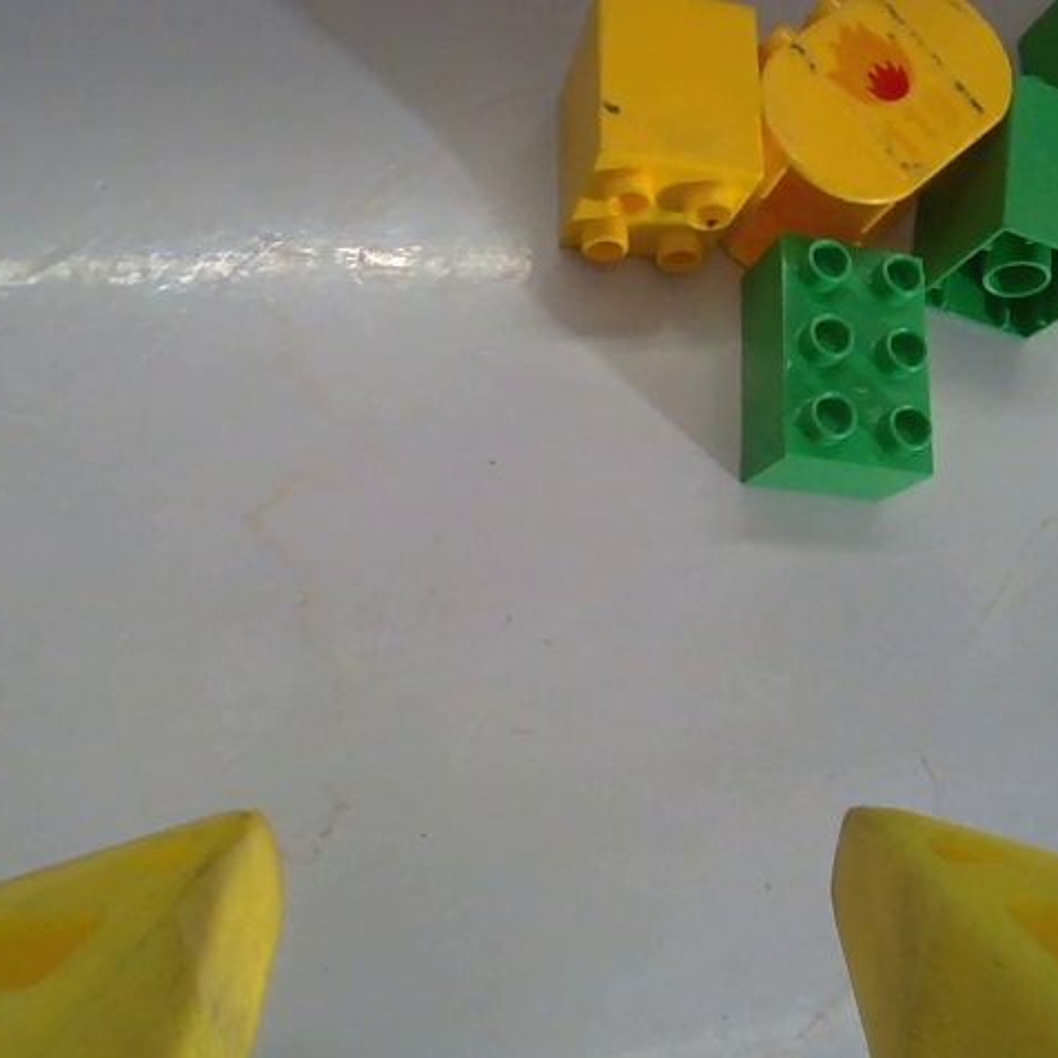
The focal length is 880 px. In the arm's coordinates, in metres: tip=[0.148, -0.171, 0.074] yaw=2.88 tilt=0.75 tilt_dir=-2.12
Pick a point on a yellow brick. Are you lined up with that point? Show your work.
Yellow brick: pixel (657, 123)
Spot straight below the gripper: (467, 821)
Error right in the image ~ 0.028 m
Error up in the image ~ 0.120 m
Image right, in the arm's axes = (cos(yaw), sin(yaw)) = (cos(2.88), sin(2.88)) = (-0.966, 0.259)
Image up, in the arm's axes = (-sin(yaw), cos(yaw)) = (-0.259, -0.966)
Move = error right * image right + error up * image up = 0.028 * (-0.966, 0.259) + 0.120 * (-0.259, -0.966) = (-0.058, -0.109) m
Goal = tip + move = (0.148, -0.171) + (-0.058, -0.109) = (0.090, -0.280) m
Distance to move = sqrt((-0.058)**2 + (-0.109)**2) = 0.123 m
Lined up (within 0.02 m)? 0.123 >= 0.02, so no
